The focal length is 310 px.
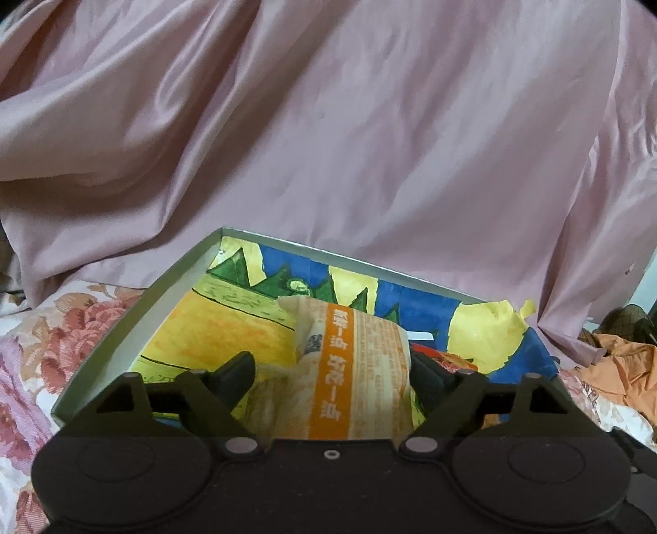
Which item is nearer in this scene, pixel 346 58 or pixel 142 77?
pixel 142 77

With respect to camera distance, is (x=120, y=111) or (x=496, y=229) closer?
(x=120, y=111)

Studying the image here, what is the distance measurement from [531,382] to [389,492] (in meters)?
0.063

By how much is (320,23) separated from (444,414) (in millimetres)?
392

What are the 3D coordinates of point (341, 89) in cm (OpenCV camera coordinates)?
(1.2, -23.5, 32.1)

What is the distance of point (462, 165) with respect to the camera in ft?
1.058

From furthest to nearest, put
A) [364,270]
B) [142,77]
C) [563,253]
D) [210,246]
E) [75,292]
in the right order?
[563,253], [364,270], [210,246], [75,292], [142,77]

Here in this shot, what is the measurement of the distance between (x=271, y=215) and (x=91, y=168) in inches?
8.88

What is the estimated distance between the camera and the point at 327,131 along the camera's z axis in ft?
1.114

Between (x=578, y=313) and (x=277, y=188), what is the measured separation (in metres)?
0.618

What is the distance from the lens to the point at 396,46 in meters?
0.288

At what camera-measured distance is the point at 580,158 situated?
0.342m

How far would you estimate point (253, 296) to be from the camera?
0.275 metres

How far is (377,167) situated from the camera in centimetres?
34.7

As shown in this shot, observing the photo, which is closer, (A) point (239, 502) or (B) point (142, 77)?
(A) point (239, 502)

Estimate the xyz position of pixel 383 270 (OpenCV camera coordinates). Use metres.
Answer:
(0.055, -0.014, 0.324)

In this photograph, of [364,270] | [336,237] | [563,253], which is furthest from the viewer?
[563,253]

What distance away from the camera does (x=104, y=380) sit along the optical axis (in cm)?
13.7

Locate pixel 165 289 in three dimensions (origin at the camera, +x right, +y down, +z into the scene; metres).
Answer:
(-0.128, 0.005, 0.212)

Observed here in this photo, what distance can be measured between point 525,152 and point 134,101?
1.410 ft

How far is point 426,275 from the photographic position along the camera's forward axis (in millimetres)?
441

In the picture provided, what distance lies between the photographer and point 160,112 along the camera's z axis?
7.96 inches

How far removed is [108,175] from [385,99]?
31.2 centimetres
